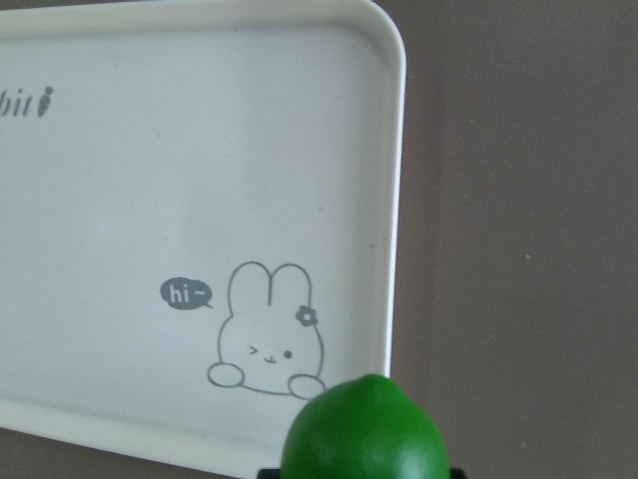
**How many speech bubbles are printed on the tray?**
There is one speech bubble.

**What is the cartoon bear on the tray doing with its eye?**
It's a rabbit, and it's winking.

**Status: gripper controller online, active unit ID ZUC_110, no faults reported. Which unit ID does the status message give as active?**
The active unit ID is ZUC_110.

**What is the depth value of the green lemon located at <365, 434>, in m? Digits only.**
0.115

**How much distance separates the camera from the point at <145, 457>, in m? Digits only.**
0.234

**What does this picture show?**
A white tray printed with a cartoon rabbit lies on a grey-brown surface, with a shiny green rounded object at the bottom edge of the view.

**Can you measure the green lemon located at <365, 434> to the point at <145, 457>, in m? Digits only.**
0.168

